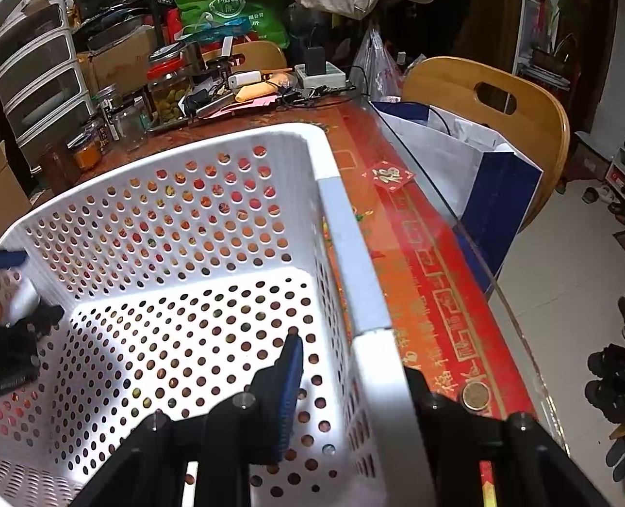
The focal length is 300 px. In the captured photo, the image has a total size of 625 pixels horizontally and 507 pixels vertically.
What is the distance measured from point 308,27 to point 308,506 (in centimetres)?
127.3

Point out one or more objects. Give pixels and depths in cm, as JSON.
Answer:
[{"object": "paper bag", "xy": [467, 161], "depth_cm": 41.4}, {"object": "wooden chair", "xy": [501, 111], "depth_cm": 44.8}, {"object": "basket", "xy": [170, 233], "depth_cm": 21.4}, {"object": "coin", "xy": [474, 393], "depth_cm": 16.4}, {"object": "table", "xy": [417, 263], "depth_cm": 24.9}]

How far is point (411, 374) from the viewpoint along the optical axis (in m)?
0.087

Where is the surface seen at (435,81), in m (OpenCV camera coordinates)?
(0.257, -0.381, 0.530)

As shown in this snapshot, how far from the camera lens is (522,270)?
1.113m

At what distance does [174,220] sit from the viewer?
0.678ft

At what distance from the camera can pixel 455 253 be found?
0.252 m

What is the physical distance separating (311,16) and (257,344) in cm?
117.9

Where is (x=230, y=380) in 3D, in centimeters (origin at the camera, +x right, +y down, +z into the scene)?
(-5.8, 8.7, 18.7)

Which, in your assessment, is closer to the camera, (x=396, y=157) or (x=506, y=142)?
(x=396, y=157)

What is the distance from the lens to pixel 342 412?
16.2cm

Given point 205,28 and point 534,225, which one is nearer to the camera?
point 205,28

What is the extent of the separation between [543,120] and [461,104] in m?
0.206

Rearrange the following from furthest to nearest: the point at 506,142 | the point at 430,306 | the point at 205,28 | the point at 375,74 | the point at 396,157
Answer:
the point at 205,28, the point at 375,74, the point at 506,142, the point at 396,157, the point at 430,306

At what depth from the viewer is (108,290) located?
244 millimetres

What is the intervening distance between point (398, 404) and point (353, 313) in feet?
0.089

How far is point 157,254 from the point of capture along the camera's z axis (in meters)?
0.230

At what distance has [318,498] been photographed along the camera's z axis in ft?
0.419
